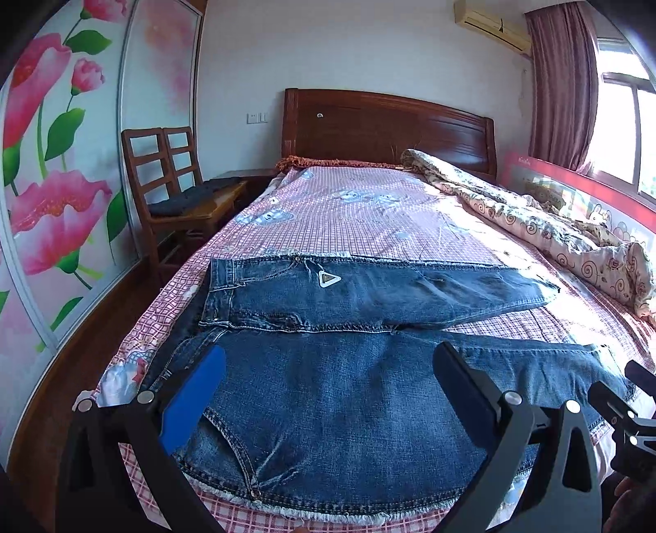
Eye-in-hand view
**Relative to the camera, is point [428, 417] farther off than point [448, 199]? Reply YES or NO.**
NO.

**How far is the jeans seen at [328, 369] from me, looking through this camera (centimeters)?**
25.6 centimeters.

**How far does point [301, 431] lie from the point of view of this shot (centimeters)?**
19.5 centimeters.

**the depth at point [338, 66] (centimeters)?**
142.1 centimeters.

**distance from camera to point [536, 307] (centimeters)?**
37.6 centimeters.

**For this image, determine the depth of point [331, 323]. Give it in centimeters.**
31.5 centimeters.

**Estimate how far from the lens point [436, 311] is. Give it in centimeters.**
33.9 centimeters.

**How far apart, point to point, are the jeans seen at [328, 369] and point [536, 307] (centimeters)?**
43.9 centimeters.

